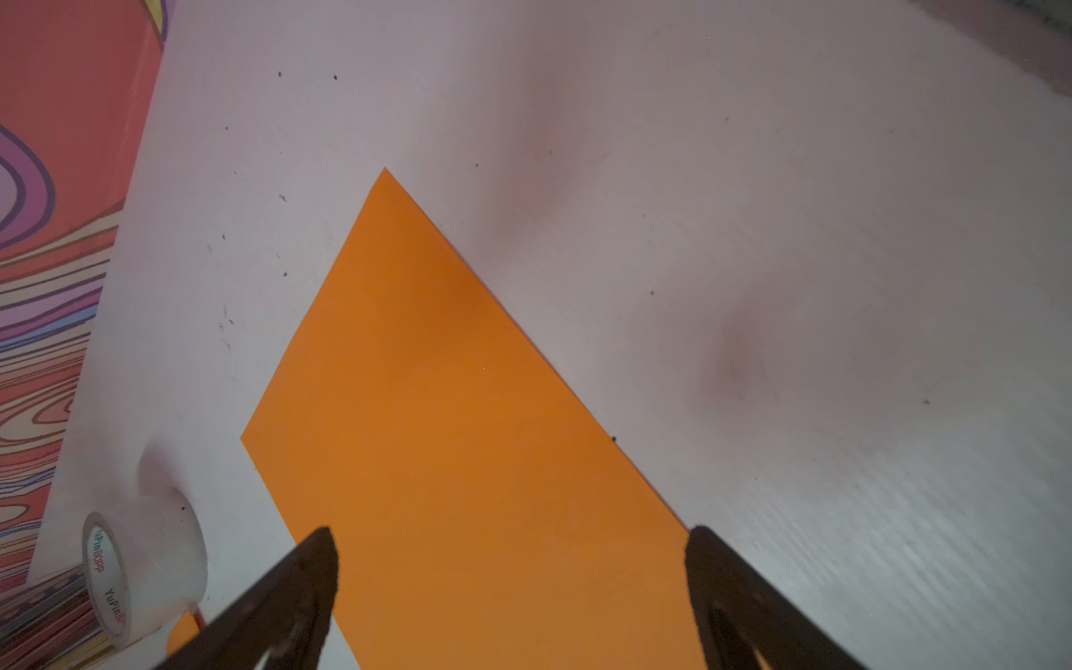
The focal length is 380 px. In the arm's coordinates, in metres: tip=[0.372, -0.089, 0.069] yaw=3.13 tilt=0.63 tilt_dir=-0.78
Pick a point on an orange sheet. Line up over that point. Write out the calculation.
Orange sheet: at (422, 438)
Spot straight below the gripper: (590, 466)
Error right in the image ~ -0.087 m
Error up in the image ~ -0.002 m
Image right, in the arm's axes = (cos(yaw), sin(yaw)) = (cos(3.13), sin(3.13)) = (-1.000, 0.012)
Image up, in the arm's axes = (-sin(yaw), cos(yaw)) = (-0.012, -1.000)
Move = error right * image right + error up * image up = -0.087 * (-1.000, 0.012) + (-0.002) * (-0.012, -1.000) = (0.087, 0.001) m
Target = tip + move = (0.372, -0.089) + (0.087, 0.001) = (0.459, -0.088) m
Length of the move = sqrt(0.087**2 + 0.001**2) = 0.087 m
Lined up to begin with (within 0.02 m)? 0.087 >= 0.02, so no
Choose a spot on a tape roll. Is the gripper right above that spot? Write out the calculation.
Tape roll: at (143, 542)
Spot straight below the gripper: (590, 466)
Error right in the image ~ -0.327 m
Error up in the image ~ -0.103 m
Image right, in the arm's axes = (cos(yaw), sin(yaw)) = (cos(3.13), sin(3.13)) = (-1.000, 0.012)
Image up, in the arm's axes = (-sin(yaw), cos(yaw)) = (-0.012, -1.000)
Move = error right * image right + error up * image up = -0.327 * (-1.000, 0.012) + (-0.103) * (-0.012, -1.000) = (0.328, 0.099) m
Target = tip + move = (0.372, -0.089) + (0.328, 0.099) = (0.700, 0.010) m
Length of the move = sqrt(0.328**2 + 0.099**2) = 0.343 m
Lined up (within 0.02 m)? 0.343 >= 0.02, so no
